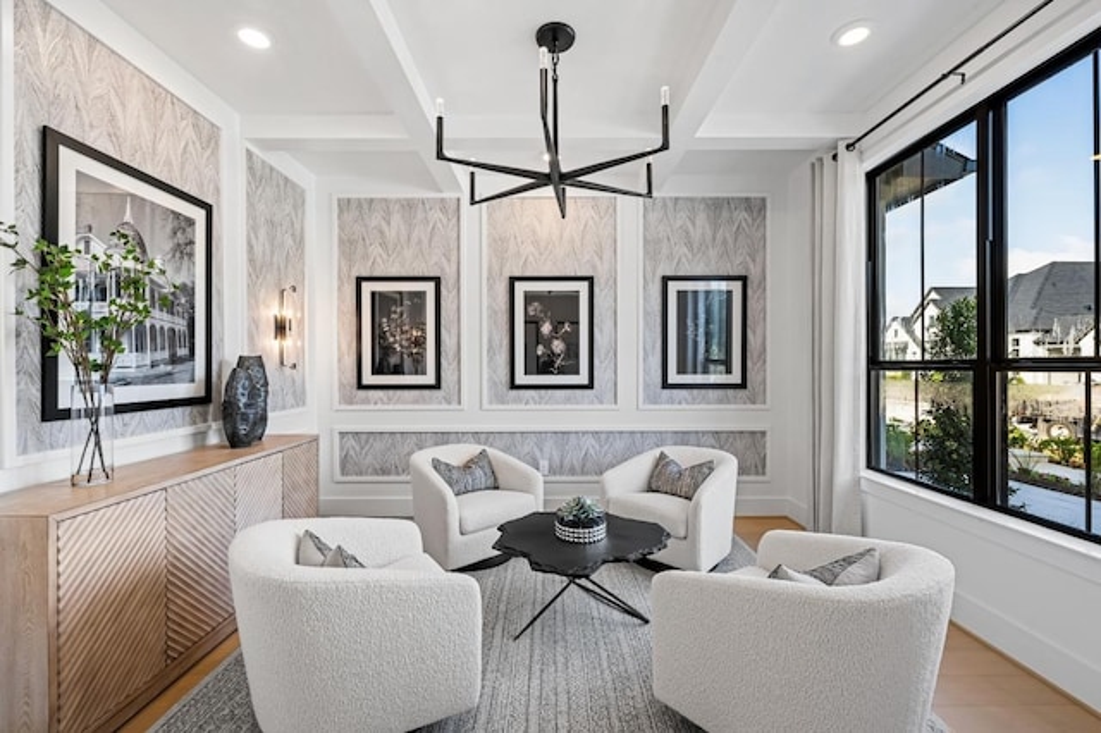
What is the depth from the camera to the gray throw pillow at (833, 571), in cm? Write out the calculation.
Opposite edges: (768, 577), (879, 556)
Real size across the view ≈ 39.8 cm
Apparent size = √((879 − 768)² + (577 − 556)²) = 113 px
Focal length ≈ 550 px
Distance = focal length × real size / apparent size = 550 × 39.8 / 113 = 193.7 cm
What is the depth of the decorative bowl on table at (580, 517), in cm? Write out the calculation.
Opposite edges: (554, 521), (606, 521)
Real size across the view ≈ 26.6 cm
Apparent size = 606 − 554 = 52 px
Distance = focal length × real size / apparent size = 550 × 26.6 / 52 = 281.3 cm
